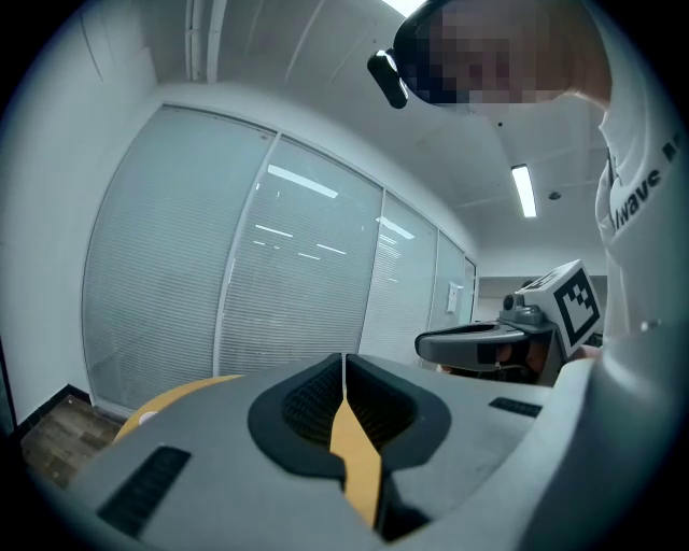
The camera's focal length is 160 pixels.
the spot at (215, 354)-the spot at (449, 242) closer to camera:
The spot at (215, 354)
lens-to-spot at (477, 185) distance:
2.19m
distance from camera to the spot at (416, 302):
1.81m
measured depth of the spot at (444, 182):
2.29m
